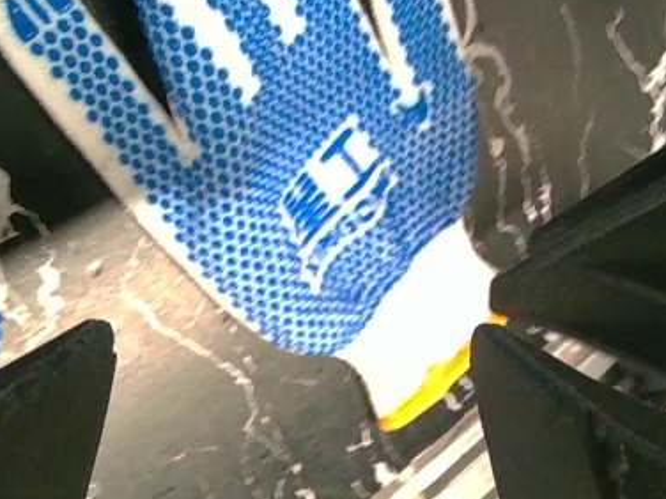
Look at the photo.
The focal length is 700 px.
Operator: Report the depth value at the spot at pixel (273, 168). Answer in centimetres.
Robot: 20.3 centimetres.
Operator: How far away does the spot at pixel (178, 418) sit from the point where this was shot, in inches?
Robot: 8.4 inches.
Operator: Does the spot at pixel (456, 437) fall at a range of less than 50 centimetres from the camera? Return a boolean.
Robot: True
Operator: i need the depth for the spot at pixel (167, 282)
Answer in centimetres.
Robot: 20.3 centimetres.
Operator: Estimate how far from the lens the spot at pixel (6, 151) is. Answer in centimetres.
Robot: 16.9 centimetres.
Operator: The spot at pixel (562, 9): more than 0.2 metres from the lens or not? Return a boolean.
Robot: True
